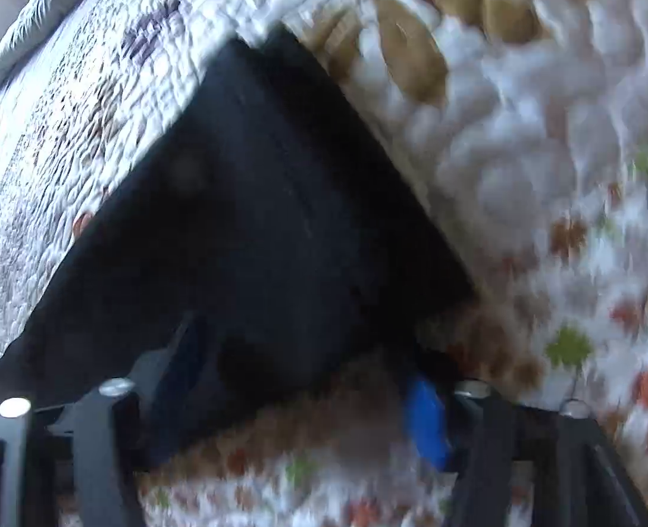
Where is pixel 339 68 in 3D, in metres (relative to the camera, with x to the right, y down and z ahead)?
(0.007, -0.069, 0.117)

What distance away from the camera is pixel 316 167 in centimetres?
10.7

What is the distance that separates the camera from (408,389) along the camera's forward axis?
0.091 m

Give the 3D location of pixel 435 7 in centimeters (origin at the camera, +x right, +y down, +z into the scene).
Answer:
(4.0, -8.5, 9.8)

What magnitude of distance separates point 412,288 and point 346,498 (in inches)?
2.92

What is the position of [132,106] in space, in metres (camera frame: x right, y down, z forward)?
(-0.124, -0.100, 0.198)

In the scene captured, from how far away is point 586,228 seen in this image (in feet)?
0.263

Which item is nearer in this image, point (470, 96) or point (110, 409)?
point (110, 409)

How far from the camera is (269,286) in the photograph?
0.119 metres

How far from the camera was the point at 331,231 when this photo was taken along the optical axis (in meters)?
0.106

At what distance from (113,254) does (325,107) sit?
0.111 m

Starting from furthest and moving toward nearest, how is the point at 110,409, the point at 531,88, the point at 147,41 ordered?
the point at 147,41, the point at 531,88, the point at 110,409

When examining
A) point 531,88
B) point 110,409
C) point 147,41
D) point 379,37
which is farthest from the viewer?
point 147,41

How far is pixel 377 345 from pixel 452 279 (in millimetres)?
30

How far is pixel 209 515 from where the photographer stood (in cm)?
13.5

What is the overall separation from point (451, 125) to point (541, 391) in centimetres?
8.0

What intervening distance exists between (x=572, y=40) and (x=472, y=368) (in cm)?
10.3

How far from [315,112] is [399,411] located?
0.097 metres

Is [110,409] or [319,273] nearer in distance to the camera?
[110,409]

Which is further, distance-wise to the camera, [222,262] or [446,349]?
[222,262]

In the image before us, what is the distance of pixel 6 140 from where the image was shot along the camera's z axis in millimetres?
668

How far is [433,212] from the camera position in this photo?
103mm

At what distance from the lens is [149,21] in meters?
0.220
